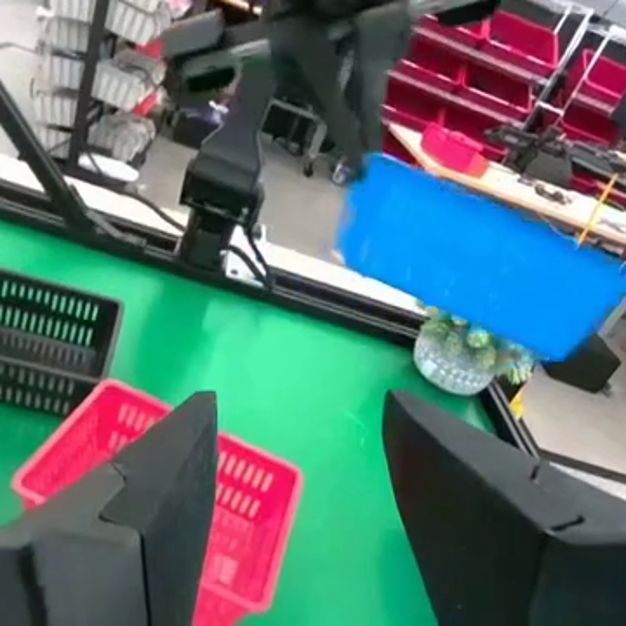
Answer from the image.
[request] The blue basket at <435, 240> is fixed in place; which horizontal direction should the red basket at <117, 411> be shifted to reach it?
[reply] Right
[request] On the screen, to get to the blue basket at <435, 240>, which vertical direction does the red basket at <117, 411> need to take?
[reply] Up
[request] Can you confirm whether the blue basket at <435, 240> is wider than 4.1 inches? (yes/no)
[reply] No
